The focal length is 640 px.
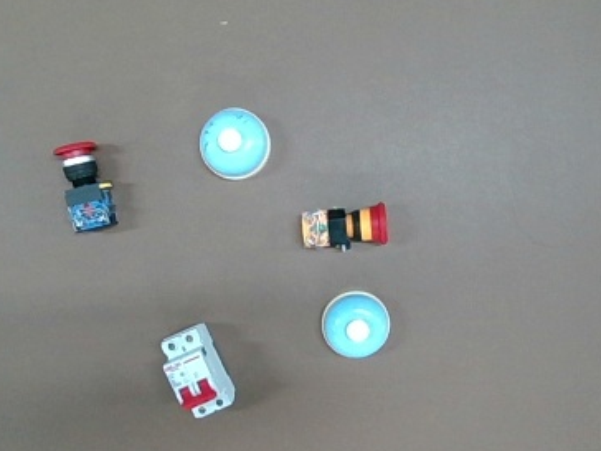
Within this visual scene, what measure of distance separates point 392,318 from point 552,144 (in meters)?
0.220

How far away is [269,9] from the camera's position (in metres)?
0.602

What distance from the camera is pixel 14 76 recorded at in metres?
0.611

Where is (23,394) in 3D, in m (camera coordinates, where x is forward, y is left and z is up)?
(0.616, 0.269, -0.164)

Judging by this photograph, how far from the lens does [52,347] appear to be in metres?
0.614

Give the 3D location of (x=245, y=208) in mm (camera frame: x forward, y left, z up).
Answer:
(606, 51, 14)

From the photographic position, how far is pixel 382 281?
602 mm

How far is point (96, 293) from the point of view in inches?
24.08

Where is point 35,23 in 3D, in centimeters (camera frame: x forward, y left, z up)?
(60.9, 24.1, 18.2)

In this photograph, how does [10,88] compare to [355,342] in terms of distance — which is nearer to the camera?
[355,342]

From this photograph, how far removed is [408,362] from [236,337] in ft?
0.546

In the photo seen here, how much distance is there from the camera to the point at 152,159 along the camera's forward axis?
1.995 feet

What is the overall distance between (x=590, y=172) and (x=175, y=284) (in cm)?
40.4

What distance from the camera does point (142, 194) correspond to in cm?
60.9

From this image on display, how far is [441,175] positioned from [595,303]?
0.629 ft

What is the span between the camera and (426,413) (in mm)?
602

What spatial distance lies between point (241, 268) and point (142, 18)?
9.61 inches

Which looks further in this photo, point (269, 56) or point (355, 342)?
point (269, 56)

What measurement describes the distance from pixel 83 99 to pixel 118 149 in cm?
5.5

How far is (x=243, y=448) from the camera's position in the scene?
0.609m
